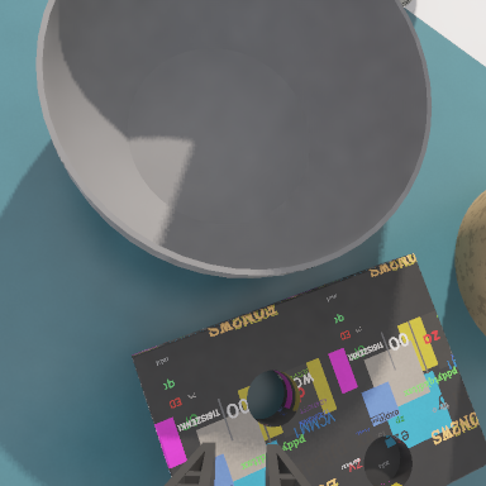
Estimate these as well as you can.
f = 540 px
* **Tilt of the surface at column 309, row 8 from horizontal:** 62°
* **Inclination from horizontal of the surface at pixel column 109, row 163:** 47°
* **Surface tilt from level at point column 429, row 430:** 0°
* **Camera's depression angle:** 74°
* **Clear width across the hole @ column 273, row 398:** 1.7 cm
